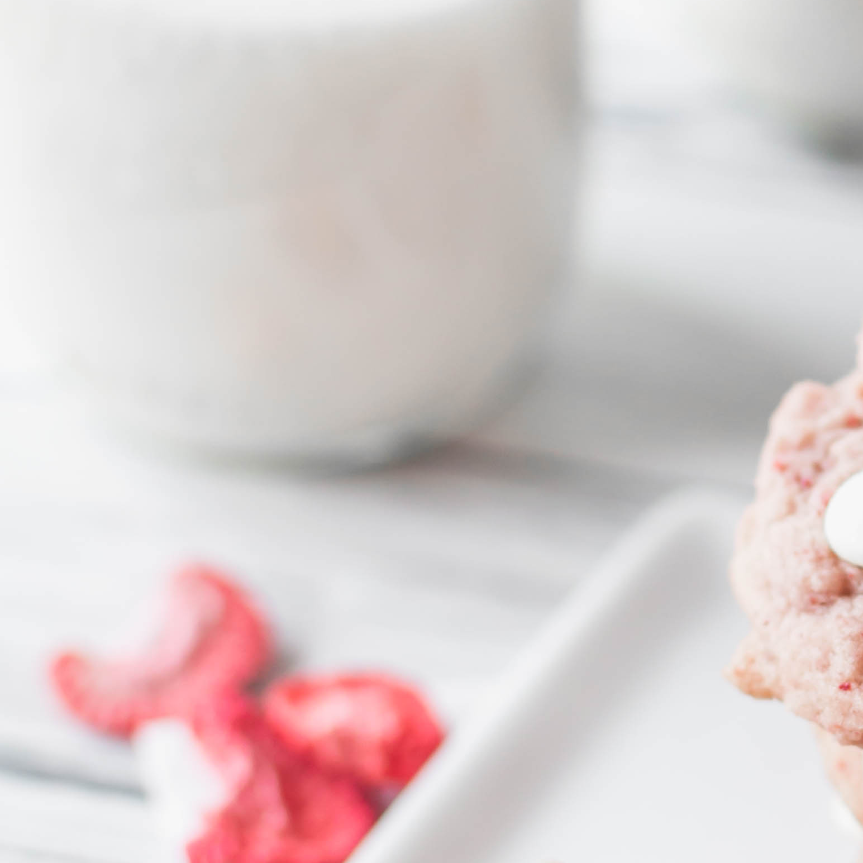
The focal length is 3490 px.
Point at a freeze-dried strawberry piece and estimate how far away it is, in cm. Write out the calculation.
Location: (171, 658)
Edge pixels: (70, 713), (257, 610)
Apparent span = sqrt((257 - 70)^2 + (713 - 610)^2) = 213 px
Physical span: about 2.5 cm
Distance = focal length * physical span / apparent span = 3490 * 2.5 / 213 = 41.0 cm
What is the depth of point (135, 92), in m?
0.397
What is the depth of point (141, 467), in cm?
44.6
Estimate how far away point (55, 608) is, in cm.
42.3
